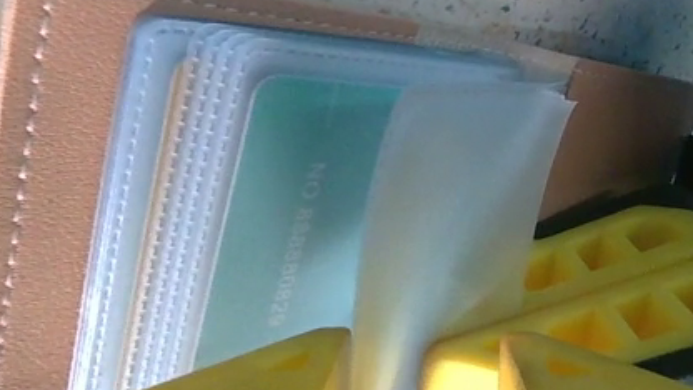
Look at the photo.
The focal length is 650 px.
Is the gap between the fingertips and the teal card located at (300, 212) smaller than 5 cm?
yes

